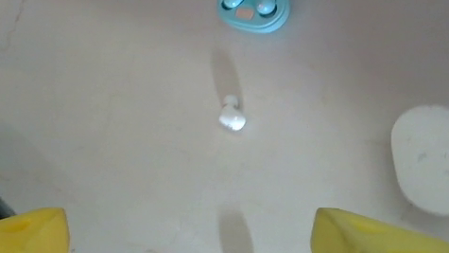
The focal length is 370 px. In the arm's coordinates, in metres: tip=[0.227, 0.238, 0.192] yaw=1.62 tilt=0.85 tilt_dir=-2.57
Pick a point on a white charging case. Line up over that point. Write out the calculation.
White charging case: pixel (439, 158)
Where the gripper would land: (324, 202)
Gap right in the picture ≈ 0.066 m
Gap up in the picture ≈ 0.025 m
Picture right, in the arm's axes = (cos(yaw), sin(yaw)) = (cos(1.62), sin(1.62)) = (-0.049, 0.999)
Picture up, in the arm's axes = (-sin(yaw), cos(yaw)) = (-0.999, -0.049)
Move = gap right * picture right + gap up * picture up = 0.066 * (-0.049, 0.999) + 0.025 * (-0.999, -0.049) = (-0.028, 0.065) m
Target = tip + move = (0.227, 0.238) + (-0.028, 0.065) = (0.199, 0.303) m
Length of the move = sqrt((-0.028)^2 + 0.065^2) = 0.071 m
Lined up before the move (within 0.02 m)? 0.071 >= 0.02, so no
